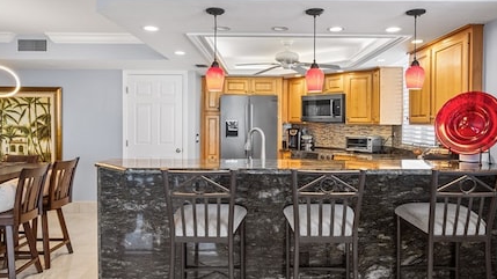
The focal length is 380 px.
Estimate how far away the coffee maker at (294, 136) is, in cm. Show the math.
Edges: (294, 126), (293, 150)
Real span ≈ 39.8 cm
Span in the image = √((294 - 293)² + (150 - 126)²) = 24 px
Distance = focal length · real span / span in the image = 380 · 39.8 / 24 = 630.2 cm
